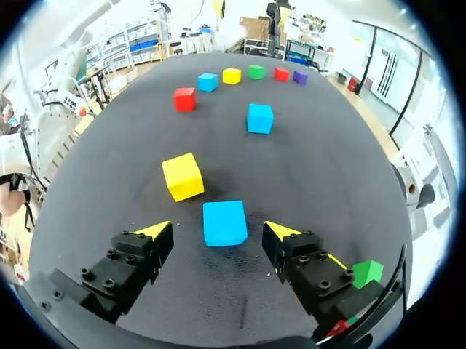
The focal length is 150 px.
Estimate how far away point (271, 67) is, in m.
0.414
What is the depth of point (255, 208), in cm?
14.2
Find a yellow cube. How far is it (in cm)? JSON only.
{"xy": [183, 178], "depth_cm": 12.4}
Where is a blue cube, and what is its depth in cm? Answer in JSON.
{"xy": [226, 229], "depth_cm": 10.2}
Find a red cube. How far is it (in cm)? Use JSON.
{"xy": [185, 96], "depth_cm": 21.6}
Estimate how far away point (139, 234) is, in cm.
7.1
